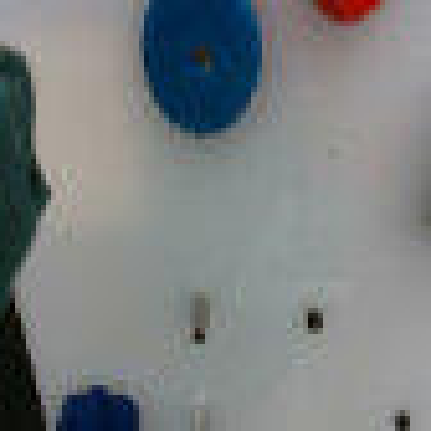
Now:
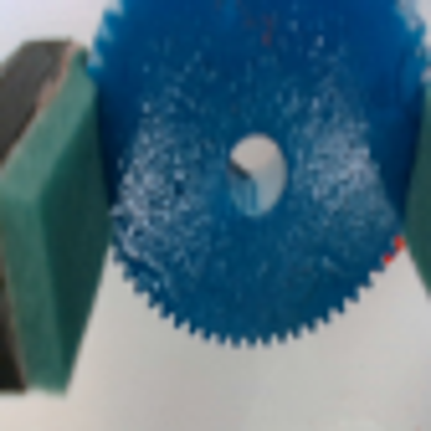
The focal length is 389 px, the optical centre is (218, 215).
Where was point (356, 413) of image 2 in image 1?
out of view
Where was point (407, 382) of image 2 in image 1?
out of view
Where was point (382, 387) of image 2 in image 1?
out of view
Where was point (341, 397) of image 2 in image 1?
out of view
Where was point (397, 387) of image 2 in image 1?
out of view
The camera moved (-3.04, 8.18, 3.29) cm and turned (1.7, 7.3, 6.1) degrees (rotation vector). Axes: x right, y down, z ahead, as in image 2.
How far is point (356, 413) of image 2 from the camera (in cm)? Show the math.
Match in image 1: out of view, so can't triangulate
Depth by eye: about 43.8 cm
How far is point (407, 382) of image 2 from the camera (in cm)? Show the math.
Match in image 1: out of view, so can't triangulate
Depth by eye: about 42.5 cm
